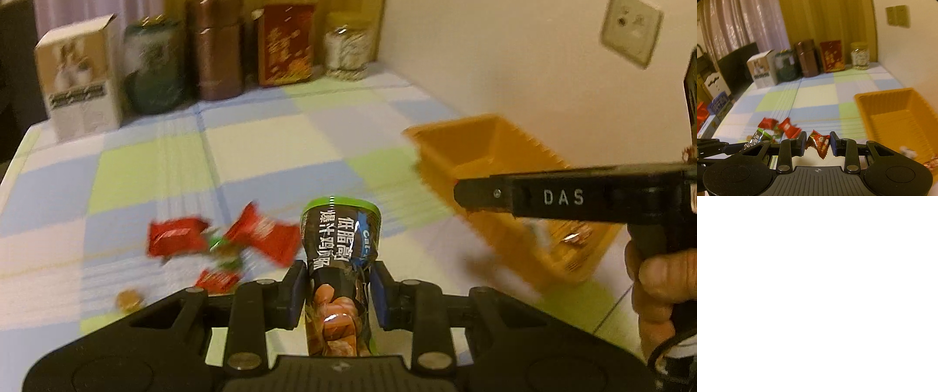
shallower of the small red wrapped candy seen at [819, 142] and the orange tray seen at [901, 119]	the small red wrapped candy
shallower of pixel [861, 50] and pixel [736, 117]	pixel [736, 117]
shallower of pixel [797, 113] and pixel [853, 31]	pixel [797, 113]
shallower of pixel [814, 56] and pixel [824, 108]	pixel [824, 108]
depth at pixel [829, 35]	57.3cm
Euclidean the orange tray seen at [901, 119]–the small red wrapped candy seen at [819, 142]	27.9cm
